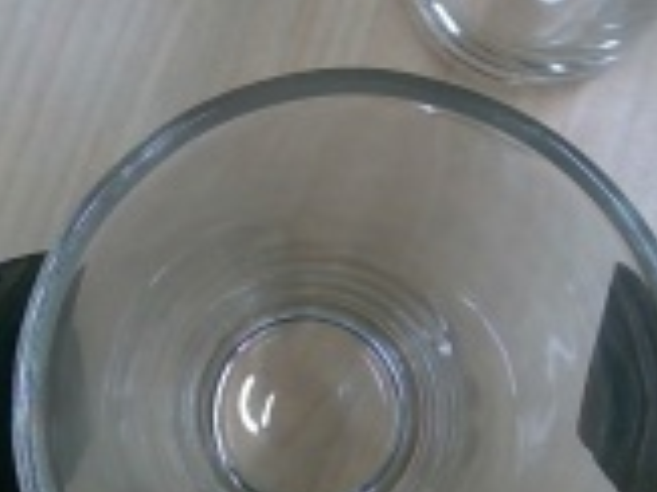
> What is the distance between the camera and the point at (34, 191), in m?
0.193
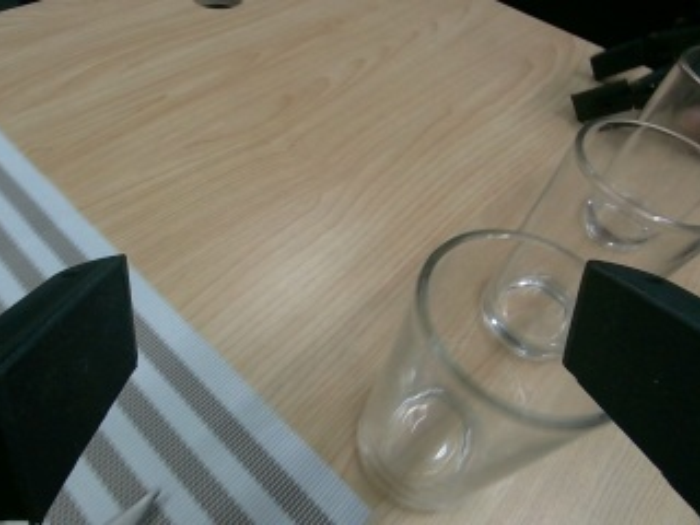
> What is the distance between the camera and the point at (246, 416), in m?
0.213
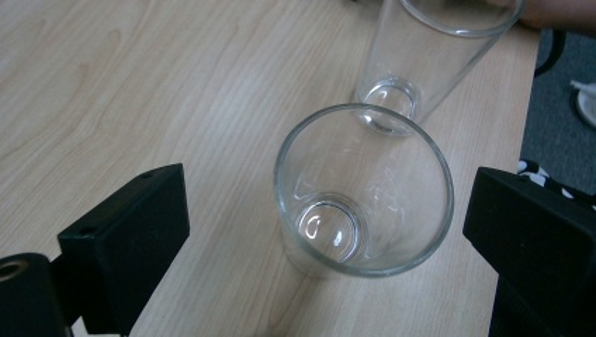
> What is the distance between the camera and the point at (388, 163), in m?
0.140
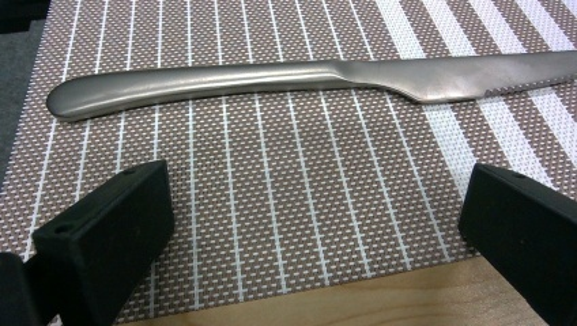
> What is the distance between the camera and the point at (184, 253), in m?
0.092
